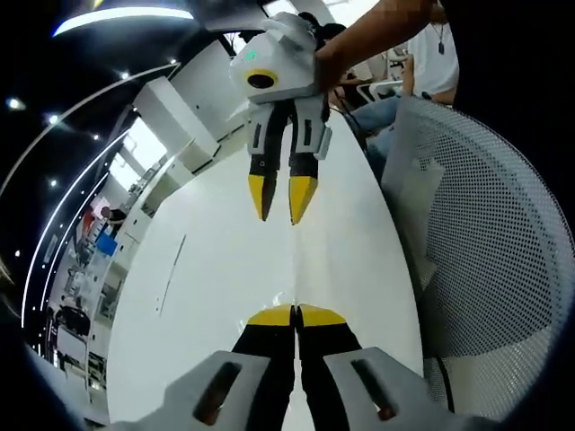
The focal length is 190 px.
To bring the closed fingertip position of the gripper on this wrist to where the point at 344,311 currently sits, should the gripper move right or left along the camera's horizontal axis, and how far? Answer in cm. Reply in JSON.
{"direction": "right", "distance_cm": 6.9}

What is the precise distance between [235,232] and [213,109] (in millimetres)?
4504

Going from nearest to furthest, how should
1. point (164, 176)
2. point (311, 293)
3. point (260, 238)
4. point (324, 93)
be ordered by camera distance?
1. point (324, 93)
2. point (311, 293)
3. point (260, 238)
4. point (164, 176)

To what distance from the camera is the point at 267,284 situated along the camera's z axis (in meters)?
0.301

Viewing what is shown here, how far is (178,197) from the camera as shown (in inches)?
35.69

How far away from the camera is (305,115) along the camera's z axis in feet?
0.539

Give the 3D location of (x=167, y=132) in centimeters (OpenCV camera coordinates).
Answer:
(-269.2, -180.6, 316.3)

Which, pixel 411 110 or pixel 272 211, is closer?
pixel 411 110

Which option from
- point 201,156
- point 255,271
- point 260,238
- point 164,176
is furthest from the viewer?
point 201,156

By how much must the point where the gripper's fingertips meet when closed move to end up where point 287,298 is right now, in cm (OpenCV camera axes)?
(-0.4, 7.2, 14.2)

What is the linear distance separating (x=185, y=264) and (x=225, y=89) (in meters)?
4.339

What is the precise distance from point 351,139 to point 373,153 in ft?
0.818

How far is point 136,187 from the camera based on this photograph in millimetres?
3600

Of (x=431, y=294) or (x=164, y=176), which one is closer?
(x=431, y=294)

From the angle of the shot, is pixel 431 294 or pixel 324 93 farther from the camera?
pixel 431 294

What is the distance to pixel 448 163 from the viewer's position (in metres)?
0.159

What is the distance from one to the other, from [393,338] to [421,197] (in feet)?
0.611

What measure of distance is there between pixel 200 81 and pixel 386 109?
4.366 meters

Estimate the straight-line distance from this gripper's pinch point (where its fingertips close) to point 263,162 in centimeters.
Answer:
13.0

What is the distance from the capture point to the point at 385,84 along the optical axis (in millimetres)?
825

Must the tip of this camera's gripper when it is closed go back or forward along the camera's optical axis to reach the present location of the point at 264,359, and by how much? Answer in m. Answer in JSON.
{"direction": "back", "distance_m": 0.069}

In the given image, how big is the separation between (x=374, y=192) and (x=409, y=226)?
91 mm

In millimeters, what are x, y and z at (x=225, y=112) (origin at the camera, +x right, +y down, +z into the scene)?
(-1555, -2419, 3787)

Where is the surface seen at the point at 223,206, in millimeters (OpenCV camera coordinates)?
(-209, -31, 549)

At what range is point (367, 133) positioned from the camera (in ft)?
2.820

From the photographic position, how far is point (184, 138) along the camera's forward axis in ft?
10.823

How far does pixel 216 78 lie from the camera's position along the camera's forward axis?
3185mm
